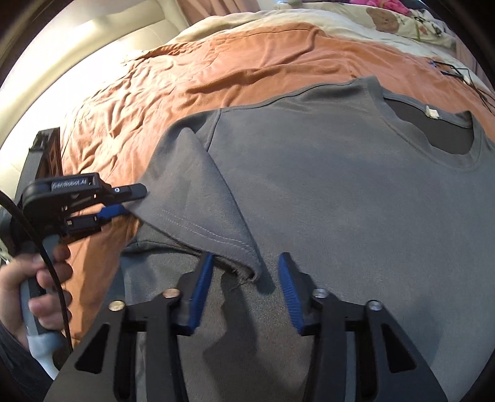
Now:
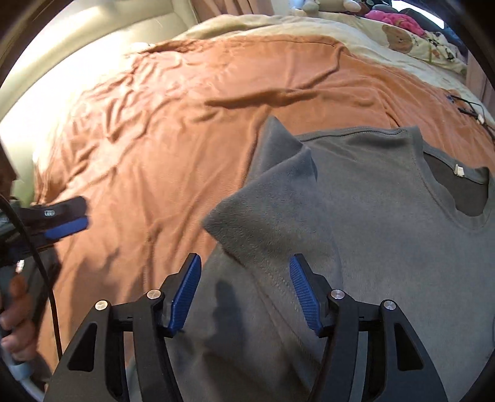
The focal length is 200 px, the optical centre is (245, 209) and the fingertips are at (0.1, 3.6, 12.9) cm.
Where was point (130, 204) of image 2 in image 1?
[125, 179]
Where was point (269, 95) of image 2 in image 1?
[238, 76]
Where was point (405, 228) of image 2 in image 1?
[367, 161]
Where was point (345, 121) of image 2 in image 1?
[305, 87]
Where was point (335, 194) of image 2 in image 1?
[285, 140]
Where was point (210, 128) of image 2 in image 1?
[191, 111]
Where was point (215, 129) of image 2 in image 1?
[195, 111]
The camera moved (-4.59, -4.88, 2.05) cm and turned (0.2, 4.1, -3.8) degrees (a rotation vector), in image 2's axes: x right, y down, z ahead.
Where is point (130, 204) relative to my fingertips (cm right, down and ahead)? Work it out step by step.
Match in image 1: (125, 179)
Lens distortion: too large to triangulate
Estimated depth ≈ 21.6 cm
Right of the camera ≈ -14.2 cm
Down from the camera ≈ -0.6 cm
Offset = (right, down, depth) − fingertips = (-14.2, -0.6, 21.6) − (0.1, 3.6, 12.9) = (-14.3, -4.2, 8.7) cm
Is that point where the fingertips would close? no
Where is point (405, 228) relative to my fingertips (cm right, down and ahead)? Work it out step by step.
Match in image 1: (367, 161)
Lens distortion: too large to triangulate
Estimated depth ≈ 12.4 cm
Right of the camera ≈ 13.2 cm
Down from the camera ≈ 1.6 cm
Offset = (right, down, depth) − fingertips = (13.2, 1.6, 12.4) − (0.1, 3.6, 12.9) = (13.1, -2.0, -0.5) cm
Is that point where the fingertips would close? no
